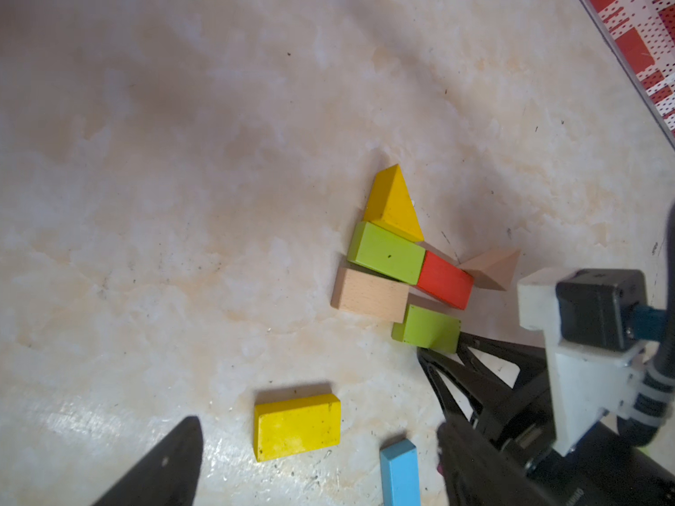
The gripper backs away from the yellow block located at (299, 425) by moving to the right.
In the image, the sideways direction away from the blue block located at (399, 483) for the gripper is left.
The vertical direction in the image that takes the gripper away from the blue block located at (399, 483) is up.
